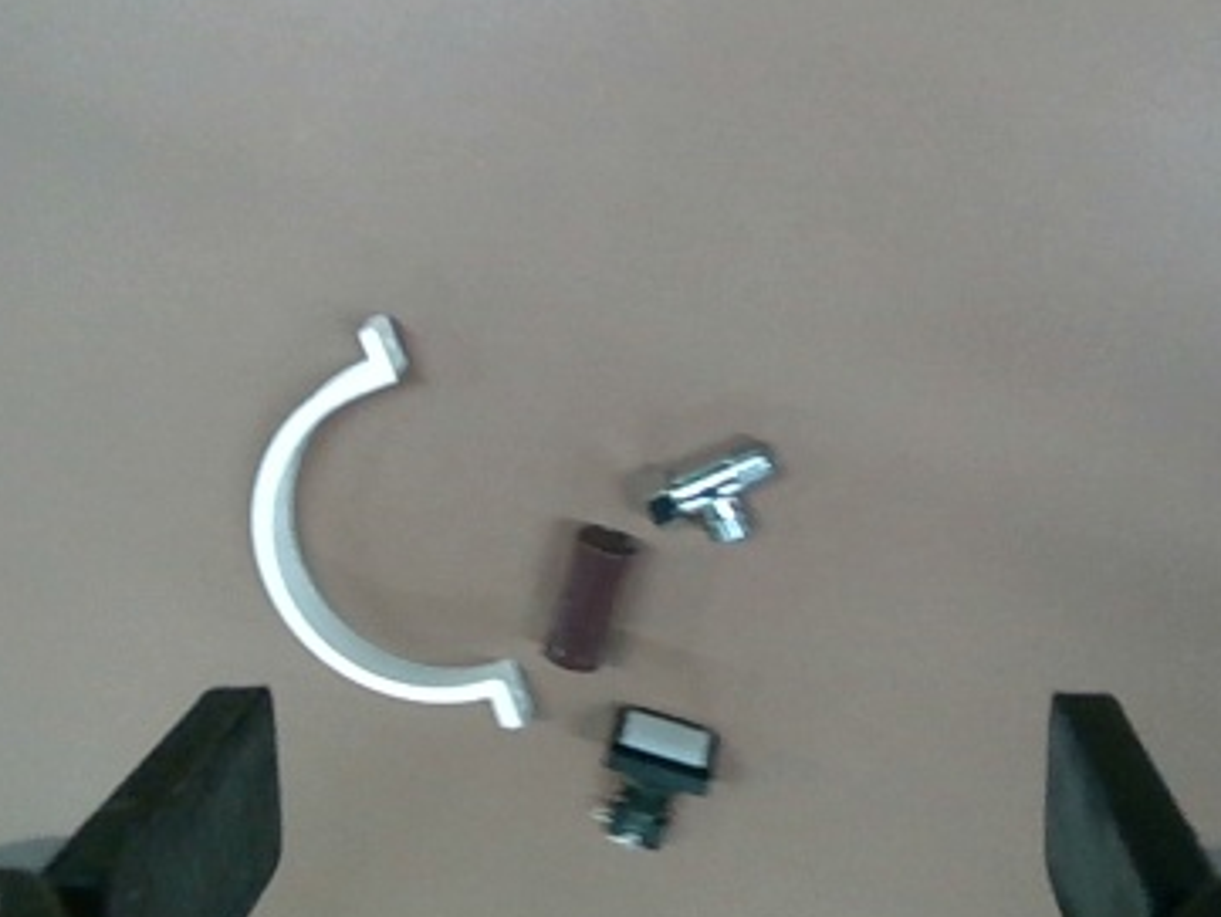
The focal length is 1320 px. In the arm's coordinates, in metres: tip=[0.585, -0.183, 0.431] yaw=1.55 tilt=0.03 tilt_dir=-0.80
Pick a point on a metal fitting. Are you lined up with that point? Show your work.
Metal fitting: at (708, 485)
Spot straight below the gripper: (743, 303)
Offset right in the picture ≈ -0.016 m
Offset up in the picture ≈ -0.079 m
Picture right, in the arm's axes = (cos(yaw), sin(yaw)) = (cos(1.55), sin(1.55)) = (0.021, 1.000)
Picture up, in the arm's axes = (-sin(yaw), cos(yaw)) = (-1.000, 0.021)
Move = offset right × picture right + offset up × picture up = -0.016 × (0.021, 1.000) + (-0.079) × (-1.000, 0.021) = (0.079, -0.018) m
Goal = tip + move = (0.585, -0.183) + (0.079, -0.018) = (0.664, -0.201) m
Length of the move = √(0.079² + (-0.018)²) = 0.081 m
Lined up (within 0.02 m)? 0.081 ≥ 0.02, so no
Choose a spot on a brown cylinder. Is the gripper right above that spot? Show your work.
Brown cylinder: at (603, 553)
Spot straight below the gripper: (743, 303)
Offset right in the picture ≈ -0.065 m
Offset up in the picture ≈ -0.109 m
Picture right, in the arm's axes = (cos(yaw), sin(yaw)) = (cos(1.55), sin(1.55)) = (0.021, 1.000)
Picture up, in the arm's axes = (-sin(yaw), cos(yaw)) = (-1.000, 0.021)
Move = offset right × picture right + offset up × picture up = -0.065 × (0.021, 1.000) + (-0.109) × (-1.000, 0.021) = (0.108, -0.067) m
Goal = tip + move = (0.585, -0.183) + (0.108, -0.067) = (0.693, -0.250) m
Length of the move = √(0.108² + (-0.067)²) = 0.127 m
Lined up (within 0.02 m)? 0.127 ≥ 0.02, so no
